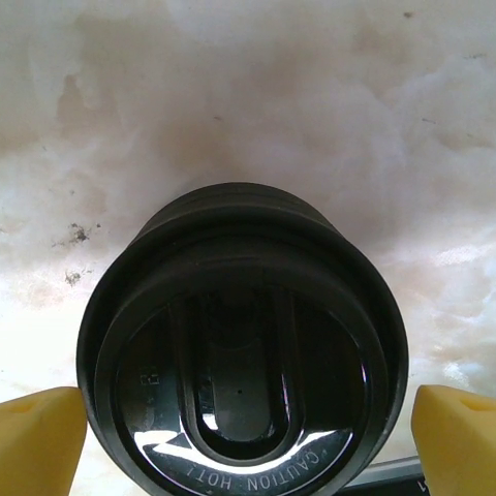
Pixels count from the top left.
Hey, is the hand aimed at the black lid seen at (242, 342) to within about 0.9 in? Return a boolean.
true

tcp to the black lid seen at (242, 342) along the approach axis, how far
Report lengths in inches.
0.4

